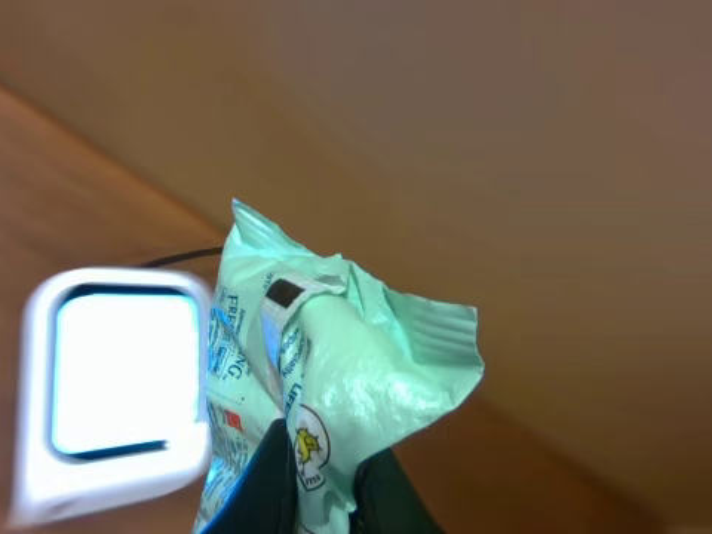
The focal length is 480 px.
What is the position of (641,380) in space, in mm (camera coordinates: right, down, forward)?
(245, 98, 428)

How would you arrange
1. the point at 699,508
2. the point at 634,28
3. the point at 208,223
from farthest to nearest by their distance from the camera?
the point at 699,508, the point at 208,223, the point at 634,28

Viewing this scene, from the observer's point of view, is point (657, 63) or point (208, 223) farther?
point (208, 223)

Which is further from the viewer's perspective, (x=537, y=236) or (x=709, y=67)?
(x=537, y=236)

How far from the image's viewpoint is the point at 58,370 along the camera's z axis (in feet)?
0.697

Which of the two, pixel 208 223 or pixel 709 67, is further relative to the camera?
pixel 208 223

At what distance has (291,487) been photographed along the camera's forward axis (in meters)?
0.070

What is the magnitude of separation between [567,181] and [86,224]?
0.316 metres

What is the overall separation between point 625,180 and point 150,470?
300mm

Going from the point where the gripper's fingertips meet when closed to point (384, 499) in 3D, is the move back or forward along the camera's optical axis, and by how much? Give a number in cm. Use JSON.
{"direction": "back", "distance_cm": 3.1}

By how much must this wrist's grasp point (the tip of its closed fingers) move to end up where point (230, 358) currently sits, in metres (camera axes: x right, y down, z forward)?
(-0.023, -0.013, 0.016)

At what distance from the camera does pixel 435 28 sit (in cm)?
23.7

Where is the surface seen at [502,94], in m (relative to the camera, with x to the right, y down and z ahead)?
(0.076, -0.091, 0.256)

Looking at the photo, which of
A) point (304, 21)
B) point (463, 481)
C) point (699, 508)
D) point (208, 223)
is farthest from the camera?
point (699, 508)

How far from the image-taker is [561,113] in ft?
0.844

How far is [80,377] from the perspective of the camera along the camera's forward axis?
218 mm

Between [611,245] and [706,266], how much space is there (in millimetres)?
58

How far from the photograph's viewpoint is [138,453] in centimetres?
23.2

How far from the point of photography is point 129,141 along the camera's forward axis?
34.5 cm

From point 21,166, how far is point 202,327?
18.3 centimetres

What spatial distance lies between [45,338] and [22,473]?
0.060 m

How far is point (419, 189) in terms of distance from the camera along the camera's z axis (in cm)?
31.9

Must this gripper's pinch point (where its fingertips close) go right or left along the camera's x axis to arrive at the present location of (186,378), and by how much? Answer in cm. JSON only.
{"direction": "left", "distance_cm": 8.5}

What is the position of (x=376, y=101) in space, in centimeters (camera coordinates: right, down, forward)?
(1.1, -9.5, 27.6)

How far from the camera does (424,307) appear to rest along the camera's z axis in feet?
0.323

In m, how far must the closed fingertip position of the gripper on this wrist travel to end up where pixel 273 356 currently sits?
0.020

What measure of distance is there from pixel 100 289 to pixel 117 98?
0.158m
